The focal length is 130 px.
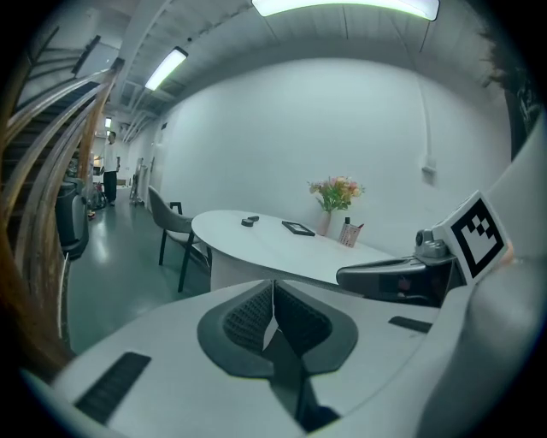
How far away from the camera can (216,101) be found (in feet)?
3.982

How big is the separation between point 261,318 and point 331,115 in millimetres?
1088

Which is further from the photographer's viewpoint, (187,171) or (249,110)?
(187,171)

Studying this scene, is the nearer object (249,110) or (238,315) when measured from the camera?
(238,315)

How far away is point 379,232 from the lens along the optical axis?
0.654 metres

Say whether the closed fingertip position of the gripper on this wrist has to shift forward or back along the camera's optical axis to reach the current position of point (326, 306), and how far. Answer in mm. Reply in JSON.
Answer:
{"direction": "back", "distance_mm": 49}

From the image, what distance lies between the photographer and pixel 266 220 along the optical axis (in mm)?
713

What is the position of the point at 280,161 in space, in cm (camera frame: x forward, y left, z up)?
(89.2, -5.9, 40.1)

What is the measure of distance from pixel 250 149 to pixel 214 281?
983 mm

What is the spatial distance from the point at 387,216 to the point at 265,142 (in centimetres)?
100.1

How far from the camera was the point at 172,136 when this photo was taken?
1.722 meters

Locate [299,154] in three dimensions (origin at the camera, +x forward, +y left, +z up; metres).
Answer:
(0.831, -0.185, 0.429)

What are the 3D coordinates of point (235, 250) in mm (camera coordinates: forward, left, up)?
(316, 94, -85)

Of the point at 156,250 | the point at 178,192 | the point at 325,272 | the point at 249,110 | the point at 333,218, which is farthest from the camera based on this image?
the point at 178,192

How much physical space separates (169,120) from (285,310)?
134.32 inches

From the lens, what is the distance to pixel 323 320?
5.4 cm

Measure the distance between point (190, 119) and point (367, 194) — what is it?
2369mm

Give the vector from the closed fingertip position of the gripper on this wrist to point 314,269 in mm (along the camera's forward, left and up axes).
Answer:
(207, -101, -84)

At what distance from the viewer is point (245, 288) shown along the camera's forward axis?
0.088 meters

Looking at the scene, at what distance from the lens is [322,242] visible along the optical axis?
560 millimetres

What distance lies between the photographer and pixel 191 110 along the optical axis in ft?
4.829

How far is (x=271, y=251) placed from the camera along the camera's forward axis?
14.38 inches

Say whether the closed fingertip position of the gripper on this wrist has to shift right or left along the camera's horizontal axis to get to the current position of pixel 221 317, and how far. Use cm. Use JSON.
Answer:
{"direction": "left", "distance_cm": 3.4}

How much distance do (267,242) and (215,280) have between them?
0.256 metres

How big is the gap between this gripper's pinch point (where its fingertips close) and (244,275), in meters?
0.318

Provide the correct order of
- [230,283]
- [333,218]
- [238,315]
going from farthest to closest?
[333,218] > [230,283] > [238,315]

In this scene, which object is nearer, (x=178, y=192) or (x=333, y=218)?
(x=333, y=218)
